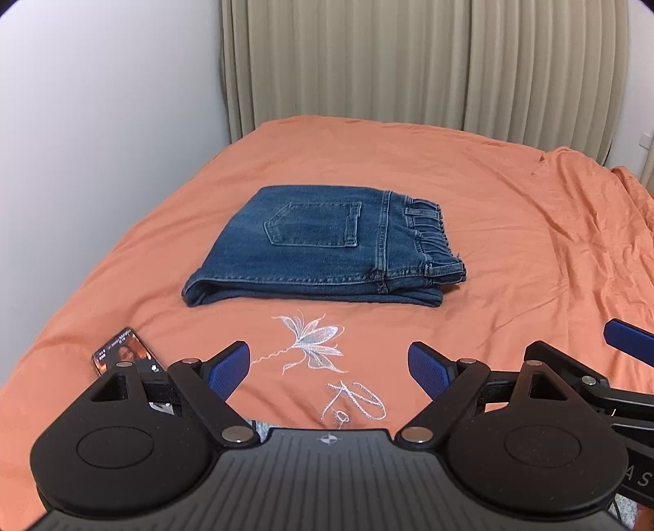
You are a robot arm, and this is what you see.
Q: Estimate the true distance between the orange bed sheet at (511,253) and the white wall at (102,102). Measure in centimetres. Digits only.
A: 137.4
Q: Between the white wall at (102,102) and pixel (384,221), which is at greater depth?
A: white wall at (102,102)
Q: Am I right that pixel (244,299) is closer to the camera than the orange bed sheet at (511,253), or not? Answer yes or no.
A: yes
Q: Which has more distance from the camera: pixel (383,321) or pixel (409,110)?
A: pixel (409,110)
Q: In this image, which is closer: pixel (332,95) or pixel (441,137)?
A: pixel (441,137)
